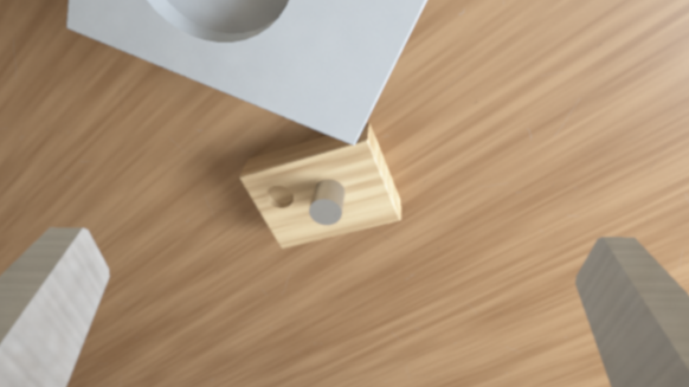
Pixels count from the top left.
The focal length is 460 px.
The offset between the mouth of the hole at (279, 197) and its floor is 4 millimeters.
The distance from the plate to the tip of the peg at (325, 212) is 16 millimeters.
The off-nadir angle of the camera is 36 deg.
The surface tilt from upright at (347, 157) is 90 deg.
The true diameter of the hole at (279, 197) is 14 millimeters.
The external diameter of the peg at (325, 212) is 15 millimeters.
